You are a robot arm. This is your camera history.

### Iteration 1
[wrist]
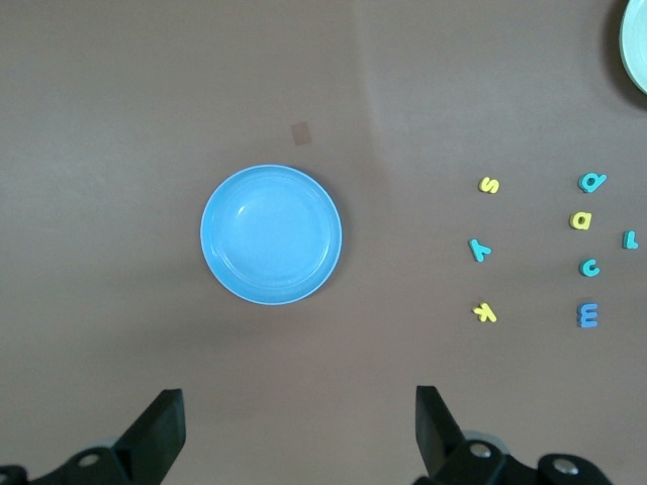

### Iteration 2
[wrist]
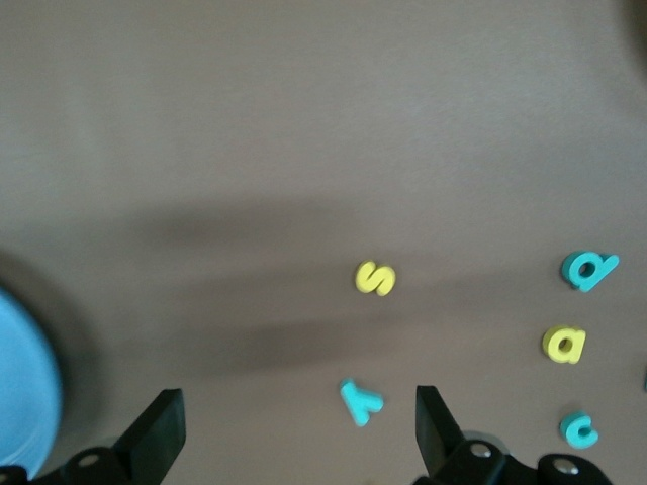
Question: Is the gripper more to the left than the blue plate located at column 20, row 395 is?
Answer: No

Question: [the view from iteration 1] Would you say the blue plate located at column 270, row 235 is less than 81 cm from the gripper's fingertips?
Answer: Yes

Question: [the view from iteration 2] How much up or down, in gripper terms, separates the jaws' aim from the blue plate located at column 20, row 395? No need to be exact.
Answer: Down by 5 cm

